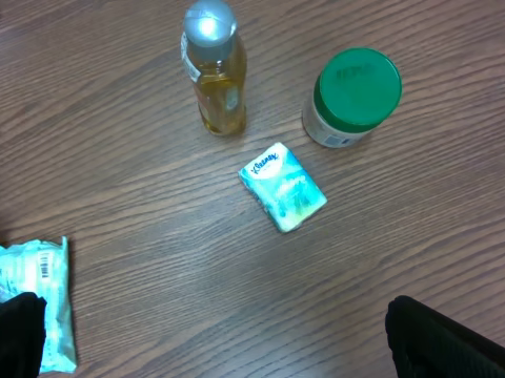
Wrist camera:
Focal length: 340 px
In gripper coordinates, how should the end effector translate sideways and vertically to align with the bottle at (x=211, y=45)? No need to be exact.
1 cm left / 6 cm up.

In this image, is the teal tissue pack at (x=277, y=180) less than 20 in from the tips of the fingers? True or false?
True.

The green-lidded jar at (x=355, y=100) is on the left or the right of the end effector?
Right.

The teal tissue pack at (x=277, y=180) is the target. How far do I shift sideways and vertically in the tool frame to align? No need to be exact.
5 cm right / 6 cm down.

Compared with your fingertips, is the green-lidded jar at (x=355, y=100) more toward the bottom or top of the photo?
Top.

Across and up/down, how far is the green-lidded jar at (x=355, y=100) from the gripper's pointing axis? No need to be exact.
10 cm right / 2 cm up.

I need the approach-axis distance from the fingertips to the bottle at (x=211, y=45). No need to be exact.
Roughly 15 cm.

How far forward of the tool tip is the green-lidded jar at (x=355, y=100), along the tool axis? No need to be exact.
Roughly 20 cm.

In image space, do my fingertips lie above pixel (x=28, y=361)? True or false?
True.

